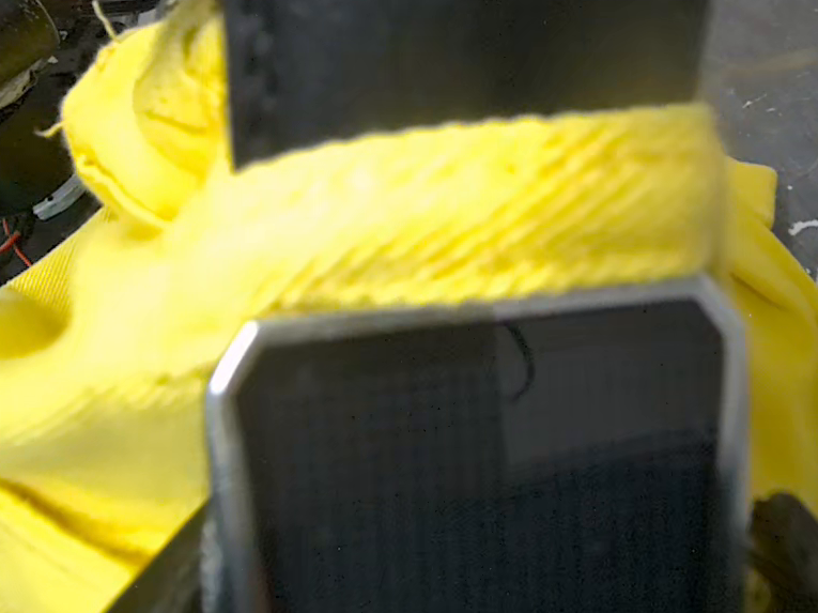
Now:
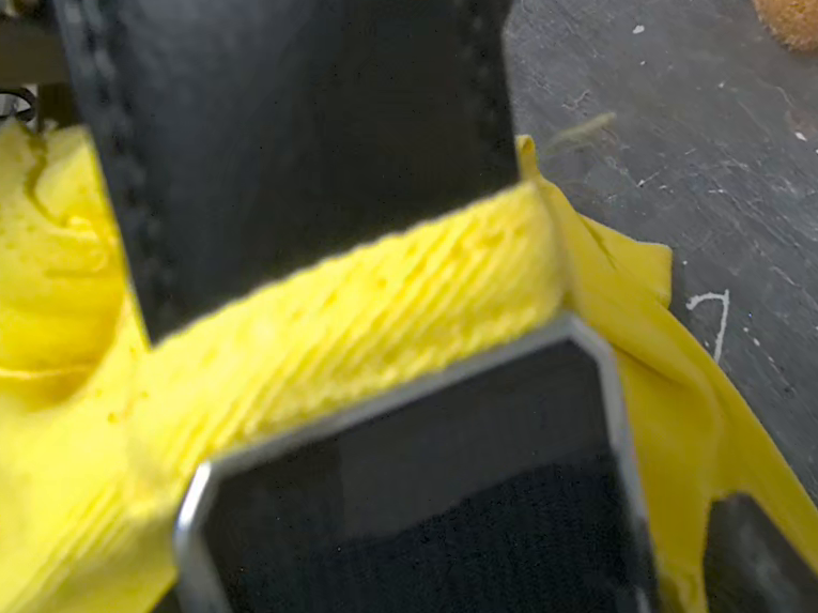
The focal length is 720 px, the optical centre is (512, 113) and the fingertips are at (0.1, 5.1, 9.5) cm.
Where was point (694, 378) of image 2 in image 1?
[795, 301]
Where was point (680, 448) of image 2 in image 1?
[776, 367]
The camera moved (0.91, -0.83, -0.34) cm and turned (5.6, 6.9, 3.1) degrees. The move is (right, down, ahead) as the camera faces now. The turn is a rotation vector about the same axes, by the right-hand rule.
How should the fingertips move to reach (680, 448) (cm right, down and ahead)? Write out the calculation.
In image 1: (776, 367)
Lens distortion: small
Without the rotation = (776, 367) rotated by (-5.6, -6.9, -3.1) degrees = (705, 425)
Parallax in x = 705 - 680 = 25 px
Pixels from centre = 705 - 512 = 193 px
Depth = (focal length · move right - pixels from centre · move ahead) / parallax = (720 · 0.91 - 193 · (-0.34)) / 25 = (655.2 - (-65.62)) / 25 = 720.82 / 25 = 28.8 cm
Right of the camera ≈ 6.8 cm
Down from the camera ≈ 12.5 cm
Offset = (right, down, depth) - fingertips = (6.8, 12.5, 28.8) - (0.1, 5.1, 9.5) = (6.7, 7.4, 19.3) cm
Between the fingers? no
